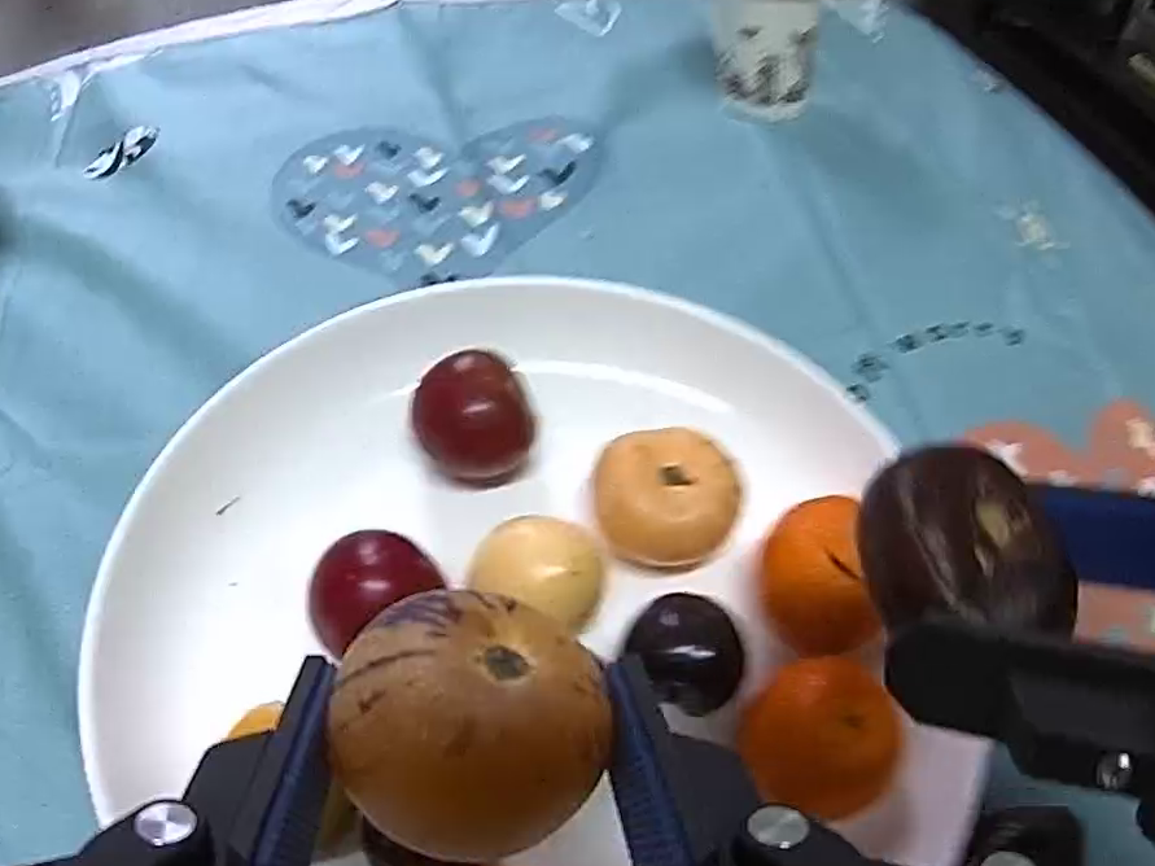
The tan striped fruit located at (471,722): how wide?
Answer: 0.038 m
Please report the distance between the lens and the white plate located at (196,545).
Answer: 0.236 m
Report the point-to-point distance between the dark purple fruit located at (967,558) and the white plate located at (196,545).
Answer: 0.208 m
